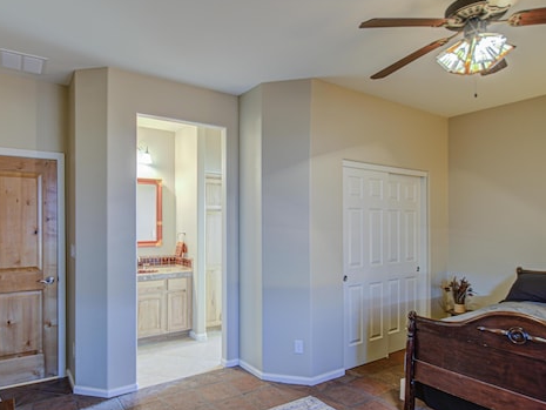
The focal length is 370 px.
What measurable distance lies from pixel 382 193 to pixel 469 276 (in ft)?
5.22

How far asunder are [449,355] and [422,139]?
2642 mm

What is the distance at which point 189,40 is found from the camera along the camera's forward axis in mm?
2580

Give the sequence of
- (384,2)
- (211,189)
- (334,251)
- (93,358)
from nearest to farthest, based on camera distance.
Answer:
(384,2)
(93,358)
(334,251)
(211,189)

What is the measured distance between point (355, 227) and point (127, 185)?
227 centimetres

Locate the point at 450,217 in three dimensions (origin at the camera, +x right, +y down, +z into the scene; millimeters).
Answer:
(2189, 158, 4861)

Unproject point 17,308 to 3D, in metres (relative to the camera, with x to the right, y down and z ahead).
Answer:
(-2.31, 0.93, 3.07)

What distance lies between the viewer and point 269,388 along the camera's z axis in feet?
10.7

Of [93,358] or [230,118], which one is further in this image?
[230,118]

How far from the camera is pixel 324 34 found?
260 centimetres

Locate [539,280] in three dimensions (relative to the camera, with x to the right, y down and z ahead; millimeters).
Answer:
(2535, 720, 3838)

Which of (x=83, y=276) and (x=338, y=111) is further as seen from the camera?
(x=338, y=111)

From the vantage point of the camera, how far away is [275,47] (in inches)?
109

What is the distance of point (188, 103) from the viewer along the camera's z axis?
3.46m

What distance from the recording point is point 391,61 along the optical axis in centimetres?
309

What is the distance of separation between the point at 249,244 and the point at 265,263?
271 mm

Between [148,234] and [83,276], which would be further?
[148,234]

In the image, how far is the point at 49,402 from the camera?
2812mm

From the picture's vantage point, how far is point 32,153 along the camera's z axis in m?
3.13

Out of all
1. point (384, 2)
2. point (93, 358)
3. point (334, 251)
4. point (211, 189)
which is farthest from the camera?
point (211, 189)

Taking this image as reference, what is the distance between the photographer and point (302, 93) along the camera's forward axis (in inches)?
136

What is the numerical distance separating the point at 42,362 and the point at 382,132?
407 centimetres

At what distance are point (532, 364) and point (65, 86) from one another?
4193mm
